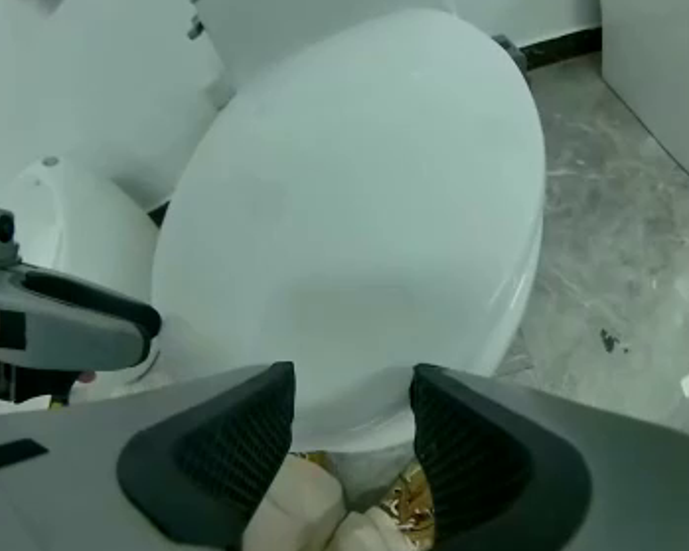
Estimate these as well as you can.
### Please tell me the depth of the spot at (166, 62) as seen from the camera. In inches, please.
I'd say 24.9 in.

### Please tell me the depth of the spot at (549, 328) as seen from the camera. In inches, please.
I'd say 19.3 in.

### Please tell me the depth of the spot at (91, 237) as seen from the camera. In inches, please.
I'd say 28.4 in.

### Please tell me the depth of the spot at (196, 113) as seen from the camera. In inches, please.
I'd say 31.5 in.

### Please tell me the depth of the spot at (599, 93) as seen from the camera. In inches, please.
I'd say 22.1 in.

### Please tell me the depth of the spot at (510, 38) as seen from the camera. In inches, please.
I'd say 24.0 in.

